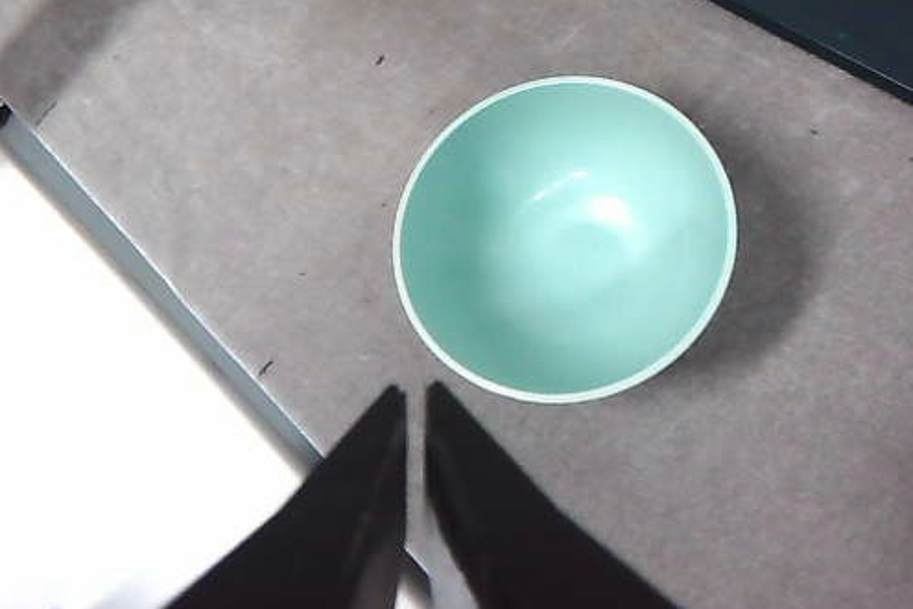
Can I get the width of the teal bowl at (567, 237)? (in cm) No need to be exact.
12 centimeters

